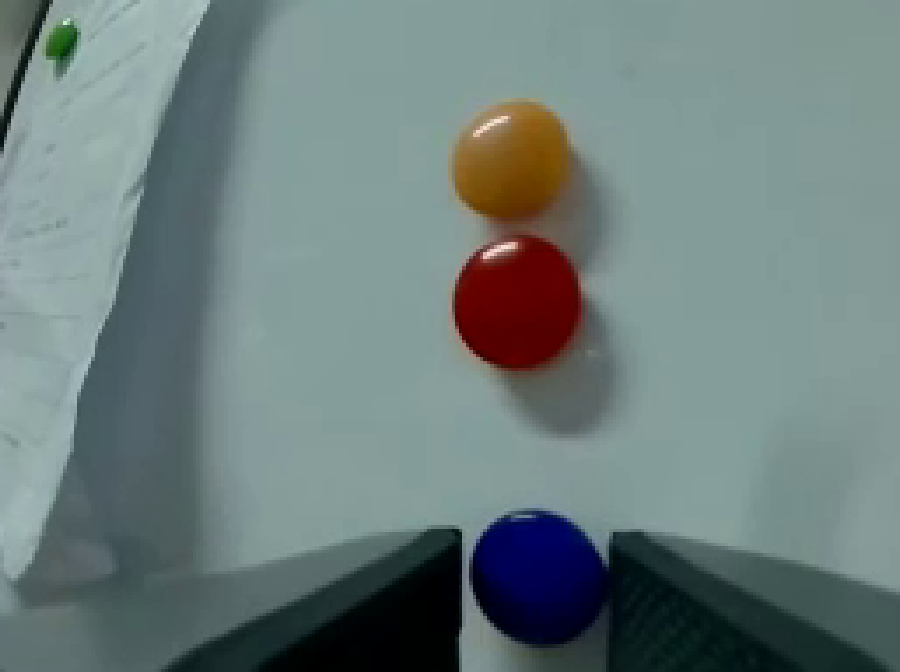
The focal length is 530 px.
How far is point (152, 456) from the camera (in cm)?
15.9
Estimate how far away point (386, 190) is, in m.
0.14
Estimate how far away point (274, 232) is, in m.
0.15
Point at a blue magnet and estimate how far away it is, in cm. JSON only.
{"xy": [537, 575], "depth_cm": 10.8}
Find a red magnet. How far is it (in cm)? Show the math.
Position in the image: (516, 302)
Edges: (518, 236), (518, 369)
Size in the image = 369 − 236 = 133 px
Physical size ≈ 2.9 cm
Depth = focal length × physical size ÷ size in the image = 530 × 2.9 ÷ 133 = 11.6 cm
